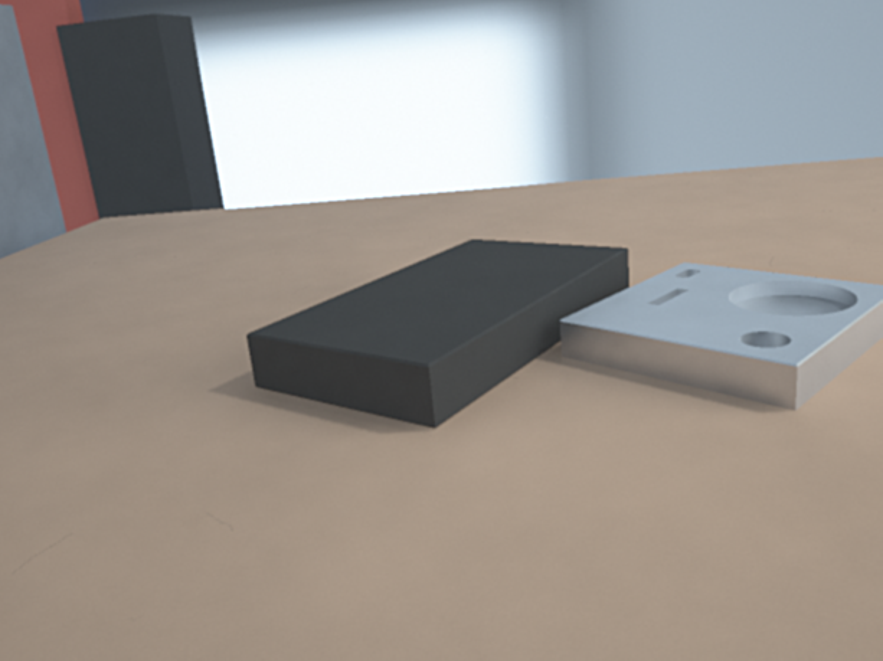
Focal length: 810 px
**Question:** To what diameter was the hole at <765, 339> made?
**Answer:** 0.015 m

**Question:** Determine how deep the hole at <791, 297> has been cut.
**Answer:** 0.006 m

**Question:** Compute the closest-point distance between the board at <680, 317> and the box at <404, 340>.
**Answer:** 0.007 m

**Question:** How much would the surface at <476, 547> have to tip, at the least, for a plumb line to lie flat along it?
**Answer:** 90°

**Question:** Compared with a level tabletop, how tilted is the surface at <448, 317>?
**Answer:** 0°

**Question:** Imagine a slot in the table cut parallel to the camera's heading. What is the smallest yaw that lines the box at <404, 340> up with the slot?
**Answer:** 37°

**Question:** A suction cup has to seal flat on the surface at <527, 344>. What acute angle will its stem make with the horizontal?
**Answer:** 0°

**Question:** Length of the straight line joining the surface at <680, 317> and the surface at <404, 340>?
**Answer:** 0.097 m

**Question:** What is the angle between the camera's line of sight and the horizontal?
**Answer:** 19°

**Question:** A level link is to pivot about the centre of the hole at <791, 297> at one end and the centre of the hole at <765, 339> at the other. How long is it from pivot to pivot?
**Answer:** 0.046 m

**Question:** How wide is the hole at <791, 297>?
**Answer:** 0.042 m

